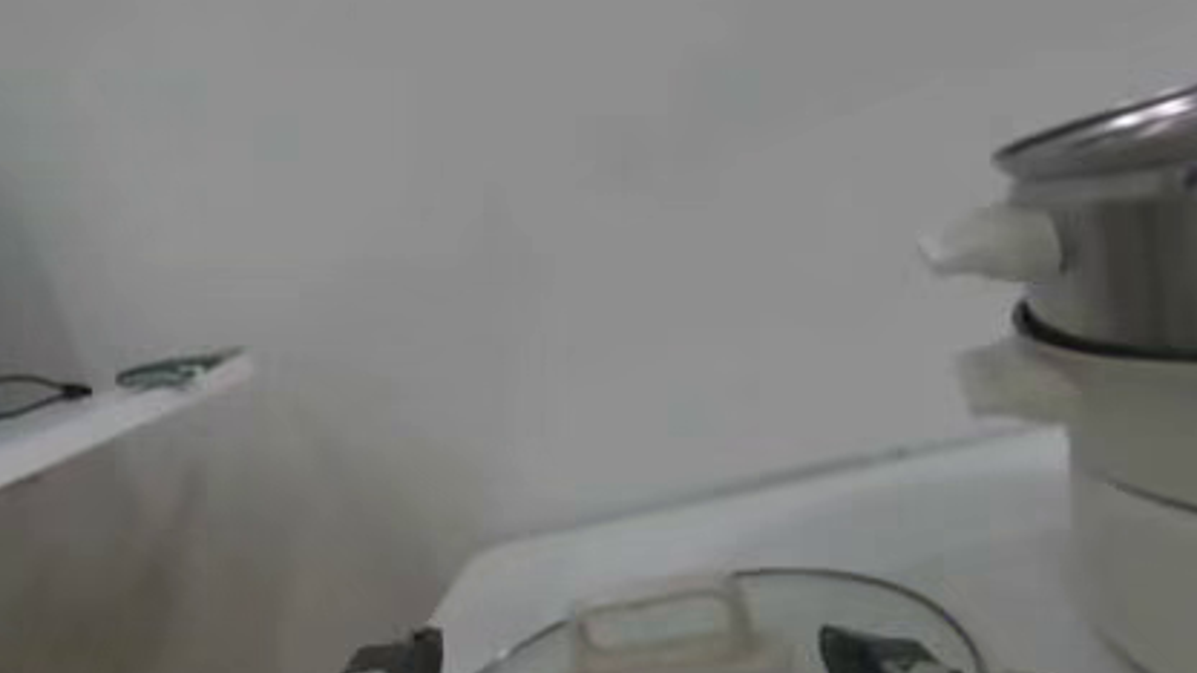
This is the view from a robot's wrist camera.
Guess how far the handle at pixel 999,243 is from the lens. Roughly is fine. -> Close to 36 cm.
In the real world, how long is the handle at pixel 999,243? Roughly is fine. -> I make the handle at pixel 999,243 about 5 cm.
